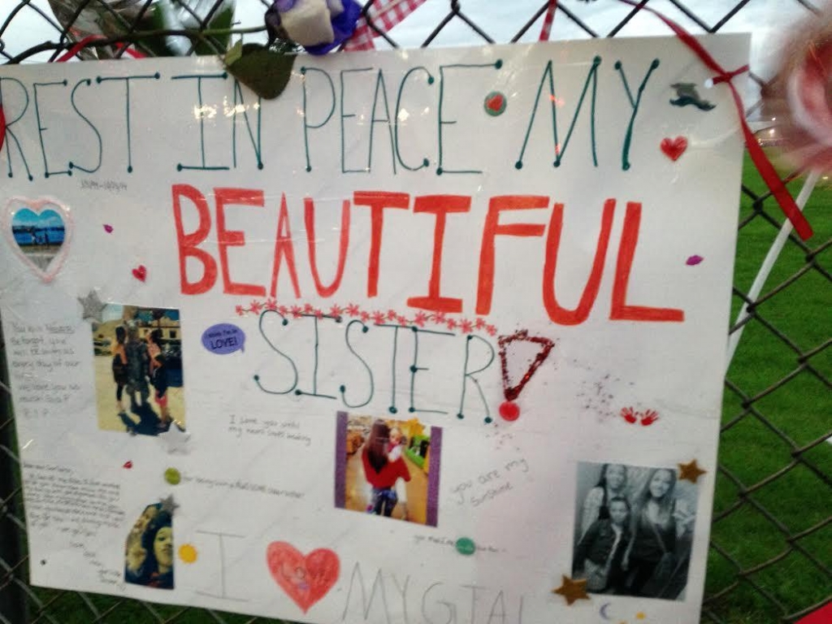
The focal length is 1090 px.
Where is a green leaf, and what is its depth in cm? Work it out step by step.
Location: (261, 69)
Opposite edges: (226, 56), (288, 79)
Size in the image = sqrt((288 - 226)^2 + (79 - 56)^2) = 66 px
Physical size ≈ 6.3 cm
Distance from the camera = focal length * physical size / size in the image = 1090 * 6.3 / 66 = 104.0 cm
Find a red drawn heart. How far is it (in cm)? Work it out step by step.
Location: (303, 572)
Opposite edges: (266, 555), (332, 585)
Size in the image = sqrt((332 - 266)^2 + (585 - 555)^2) = 72 px
Physical size ≈ 7.3 cm
Distance from the camera = focal length * physical size / size in the image = 1090 * 7.3 / 72 = 110.5 cm
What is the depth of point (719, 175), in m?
0.929
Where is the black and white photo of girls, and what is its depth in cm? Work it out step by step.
Location: (632, 530)
Opposite edges: (619, 463), (647, 596)
Size in the image = sqrt((647 - 619)^2 + (596 - 463)^2) = 136 px
Physical size ≈ 12.5 cm
Distance from the camera = focal length * physical size / size in the image = 1090 * 12.5 / 136 = 100.2 cm
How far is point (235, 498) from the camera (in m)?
1.104
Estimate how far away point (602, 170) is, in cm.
95.1
